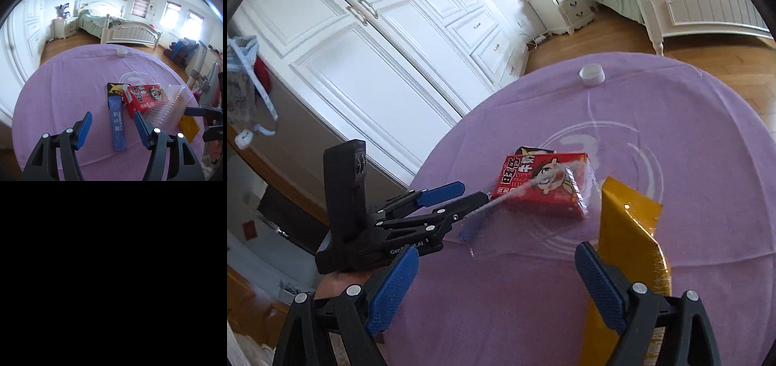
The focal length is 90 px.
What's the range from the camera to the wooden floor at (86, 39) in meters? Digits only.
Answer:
1.795
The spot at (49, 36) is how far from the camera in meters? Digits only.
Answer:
1.488
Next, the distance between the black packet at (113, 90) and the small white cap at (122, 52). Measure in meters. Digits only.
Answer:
0.168
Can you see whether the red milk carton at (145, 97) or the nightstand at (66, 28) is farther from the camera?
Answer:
nightstand
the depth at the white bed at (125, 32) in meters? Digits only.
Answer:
1.376
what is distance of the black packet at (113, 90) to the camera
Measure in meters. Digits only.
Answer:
0.177
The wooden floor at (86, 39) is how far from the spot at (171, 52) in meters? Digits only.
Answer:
2.455
